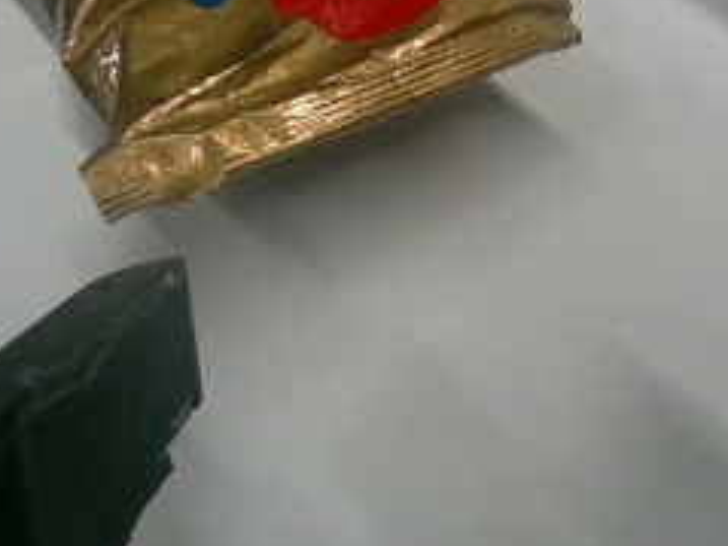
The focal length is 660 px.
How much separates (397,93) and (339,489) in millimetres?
72

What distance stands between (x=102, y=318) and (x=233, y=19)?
0.070 metres

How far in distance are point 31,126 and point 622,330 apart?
14.7cm

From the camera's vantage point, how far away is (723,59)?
0.156m

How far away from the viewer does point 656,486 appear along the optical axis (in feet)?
0.374

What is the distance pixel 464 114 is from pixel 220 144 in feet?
0.217

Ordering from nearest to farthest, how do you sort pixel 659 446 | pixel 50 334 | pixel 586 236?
pixel 50 334
pixel 659 446
pixel 586 236

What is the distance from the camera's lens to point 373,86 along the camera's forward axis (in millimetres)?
119

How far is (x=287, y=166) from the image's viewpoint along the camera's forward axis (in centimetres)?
15.6

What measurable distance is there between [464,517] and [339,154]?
84 millimetres

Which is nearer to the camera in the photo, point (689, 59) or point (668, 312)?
point (668, 312)

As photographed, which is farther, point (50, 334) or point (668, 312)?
point (668, 312)

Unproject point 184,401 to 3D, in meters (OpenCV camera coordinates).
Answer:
(-0.022, 0.016, 0.088)

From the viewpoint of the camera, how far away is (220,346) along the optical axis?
0.138m

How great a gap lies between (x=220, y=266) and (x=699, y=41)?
0.432 feet

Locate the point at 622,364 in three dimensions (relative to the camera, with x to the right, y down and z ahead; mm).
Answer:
(51, 18, 125)

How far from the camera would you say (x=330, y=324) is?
0.137m

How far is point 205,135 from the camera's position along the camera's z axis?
0.381 ft

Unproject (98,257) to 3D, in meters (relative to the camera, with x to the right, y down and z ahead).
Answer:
(-0.056, -0.004, 0.151)

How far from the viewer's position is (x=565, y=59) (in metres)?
0.162

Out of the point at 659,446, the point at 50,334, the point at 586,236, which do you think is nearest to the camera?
the point at 50,334

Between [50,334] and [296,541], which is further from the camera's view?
[296,541]

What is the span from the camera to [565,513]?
0.114m
